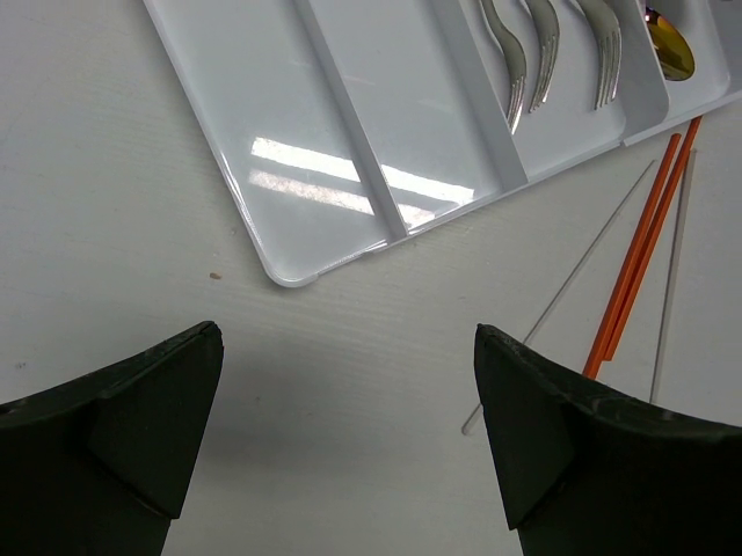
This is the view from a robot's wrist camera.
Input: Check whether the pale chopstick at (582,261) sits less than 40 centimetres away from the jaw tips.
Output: yes
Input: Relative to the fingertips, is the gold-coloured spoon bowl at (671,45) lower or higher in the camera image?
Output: higher
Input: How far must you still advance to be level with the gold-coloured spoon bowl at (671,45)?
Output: 21.9 centimetres
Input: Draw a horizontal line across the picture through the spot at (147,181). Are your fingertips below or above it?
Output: below
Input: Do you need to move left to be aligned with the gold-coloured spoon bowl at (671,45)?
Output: no
